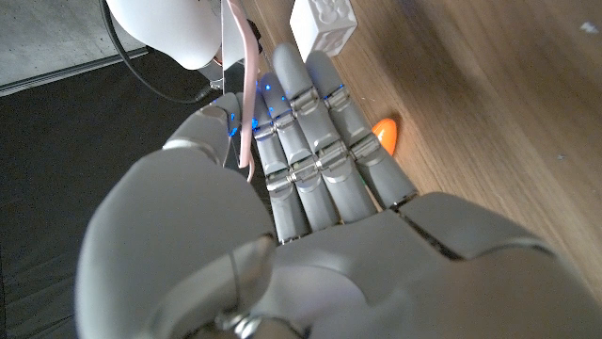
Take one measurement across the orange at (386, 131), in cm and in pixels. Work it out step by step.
Real size: about 3.1 cm
Opposite edges: (379, 120), (396, 145)
Size in the image = sqrt((396 - 379)^2 + (145 - 120)^2) = 30 px
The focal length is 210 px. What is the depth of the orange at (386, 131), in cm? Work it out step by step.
Distance = focal length * real size / size in the image = 210 * 3.1 / 30 = 21.7 cm
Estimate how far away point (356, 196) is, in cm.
8.9
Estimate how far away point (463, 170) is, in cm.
18.6
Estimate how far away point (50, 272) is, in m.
0.583
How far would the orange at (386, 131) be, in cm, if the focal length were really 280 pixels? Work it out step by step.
Distance = focal length * real size / size in the image = 280 * 3.1 / 30 = 28.9 cm
